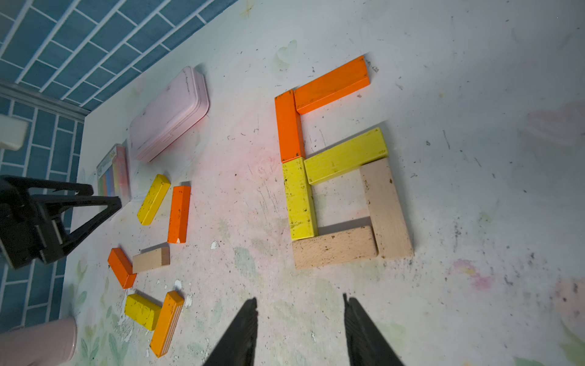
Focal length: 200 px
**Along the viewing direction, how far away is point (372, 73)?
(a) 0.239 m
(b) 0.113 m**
a

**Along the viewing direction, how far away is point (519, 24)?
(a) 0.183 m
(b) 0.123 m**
a

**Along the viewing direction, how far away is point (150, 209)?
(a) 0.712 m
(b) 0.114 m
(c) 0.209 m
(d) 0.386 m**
d

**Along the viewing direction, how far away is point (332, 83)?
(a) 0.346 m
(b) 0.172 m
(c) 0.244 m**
c

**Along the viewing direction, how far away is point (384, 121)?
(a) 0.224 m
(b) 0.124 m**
a

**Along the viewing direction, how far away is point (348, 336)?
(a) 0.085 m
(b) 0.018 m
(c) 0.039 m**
a

